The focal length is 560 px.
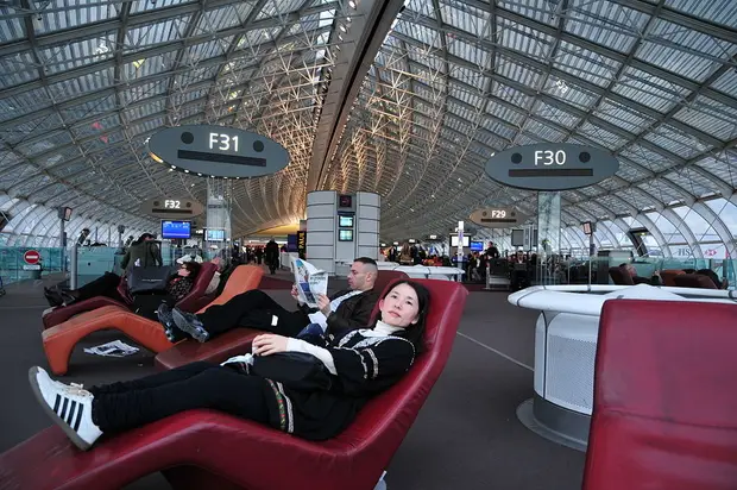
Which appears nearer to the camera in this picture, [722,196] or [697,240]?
[722,196]

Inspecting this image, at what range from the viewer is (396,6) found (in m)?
15.3

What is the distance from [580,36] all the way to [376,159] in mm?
32466

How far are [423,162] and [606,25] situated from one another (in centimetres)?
2535

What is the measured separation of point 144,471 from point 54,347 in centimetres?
380

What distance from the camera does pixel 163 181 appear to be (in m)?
42.6

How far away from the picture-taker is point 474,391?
4.64 m

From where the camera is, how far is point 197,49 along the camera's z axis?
22.3 meters

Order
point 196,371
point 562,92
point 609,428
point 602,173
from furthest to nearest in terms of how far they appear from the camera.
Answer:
point 562,92
point 602,173
point 196,371
point 609,428

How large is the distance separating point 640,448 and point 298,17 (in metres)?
23.1

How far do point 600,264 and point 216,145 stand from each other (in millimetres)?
12022

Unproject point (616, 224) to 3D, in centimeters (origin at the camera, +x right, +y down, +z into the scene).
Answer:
(1844, -155, 4156)

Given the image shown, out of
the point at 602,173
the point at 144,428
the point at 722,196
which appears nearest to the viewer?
the point at 144,428

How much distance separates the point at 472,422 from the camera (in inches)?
149

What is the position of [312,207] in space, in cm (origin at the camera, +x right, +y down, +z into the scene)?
(-217, -144, 2142)

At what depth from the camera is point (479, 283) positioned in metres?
24.9

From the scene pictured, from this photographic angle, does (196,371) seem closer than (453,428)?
Yes

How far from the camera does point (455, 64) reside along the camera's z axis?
24.9 meters

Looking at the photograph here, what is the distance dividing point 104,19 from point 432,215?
163 ft

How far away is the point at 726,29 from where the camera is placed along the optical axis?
51.2ft

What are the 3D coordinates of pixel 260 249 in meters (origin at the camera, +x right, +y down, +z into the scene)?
(-9.37, 0.36, 48.66)

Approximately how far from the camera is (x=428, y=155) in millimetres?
37656

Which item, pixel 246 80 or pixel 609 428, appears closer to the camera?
pixel 609 428
